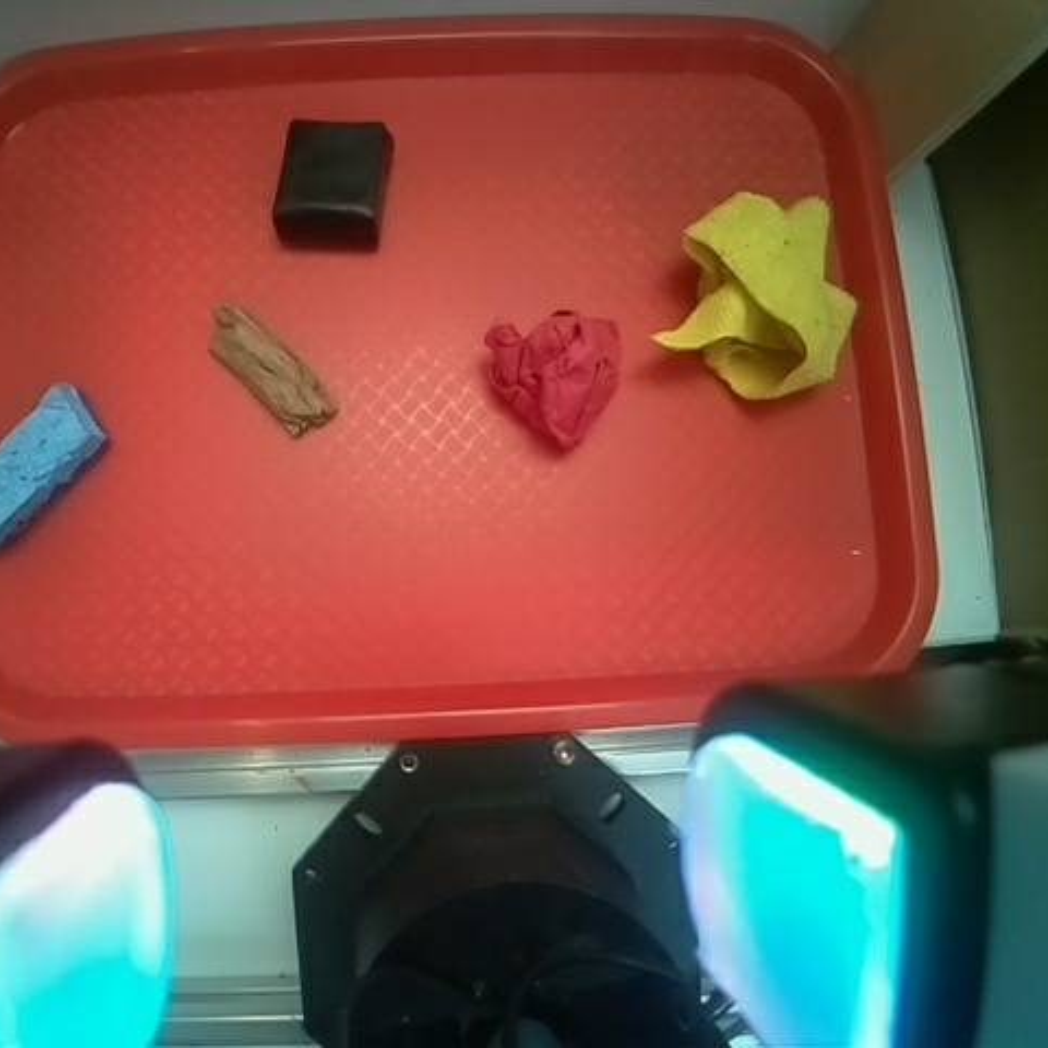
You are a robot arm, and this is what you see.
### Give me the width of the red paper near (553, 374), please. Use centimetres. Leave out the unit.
5

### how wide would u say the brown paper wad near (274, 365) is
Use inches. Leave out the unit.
1

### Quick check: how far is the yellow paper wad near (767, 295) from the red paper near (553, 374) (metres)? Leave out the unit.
0.09

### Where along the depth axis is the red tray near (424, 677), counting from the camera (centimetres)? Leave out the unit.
29

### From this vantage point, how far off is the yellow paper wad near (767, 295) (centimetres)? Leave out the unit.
27

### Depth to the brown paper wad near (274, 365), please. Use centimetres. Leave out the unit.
29

